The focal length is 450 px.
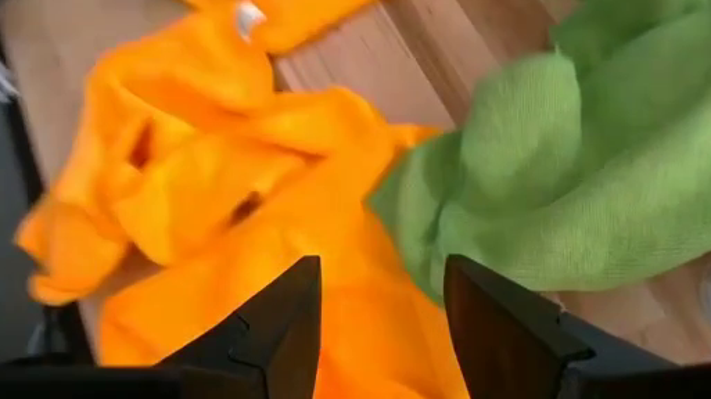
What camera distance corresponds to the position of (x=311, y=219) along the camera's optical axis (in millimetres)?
288

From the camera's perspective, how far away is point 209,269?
298 mm

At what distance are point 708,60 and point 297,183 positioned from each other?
0.23 metres

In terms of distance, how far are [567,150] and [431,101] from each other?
0.315 feet

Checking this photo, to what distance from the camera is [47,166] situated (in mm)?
380

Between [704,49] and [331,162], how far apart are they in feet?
0.68

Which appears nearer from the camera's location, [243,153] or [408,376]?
[408,376]

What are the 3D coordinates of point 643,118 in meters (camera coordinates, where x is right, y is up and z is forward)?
(0.145, 0.041, 0.228)

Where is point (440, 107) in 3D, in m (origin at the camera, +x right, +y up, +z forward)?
(0.056, 0.062, 0.302)

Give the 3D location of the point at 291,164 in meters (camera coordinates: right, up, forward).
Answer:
(-0.043, 0.024, 0.304)

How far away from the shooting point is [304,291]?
3.28 inches

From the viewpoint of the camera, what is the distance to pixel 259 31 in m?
0.33

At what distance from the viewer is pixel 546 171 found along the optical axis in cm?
24.2

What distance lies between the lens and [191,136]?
1.075 ft

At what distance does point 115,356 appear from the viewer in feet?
1.04

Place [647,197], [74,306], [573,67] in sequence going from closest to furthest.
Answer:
[647,197]
[573,67]
[74,306]

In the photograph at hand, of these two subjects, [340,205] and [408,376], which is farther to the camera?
[340,205]

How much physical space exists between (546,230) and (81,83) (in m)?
0.39

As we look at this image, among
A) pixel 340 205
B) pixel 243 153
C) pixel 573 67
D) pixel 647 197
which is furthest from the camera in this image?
pixel 243 153

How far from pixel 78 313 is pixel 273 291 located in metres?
0.34

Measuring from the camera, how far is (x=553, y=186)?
0.24m

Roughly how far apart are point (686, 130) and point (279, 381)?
22.7 centimetres

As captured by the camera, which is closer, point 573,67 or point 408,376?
point 573,67
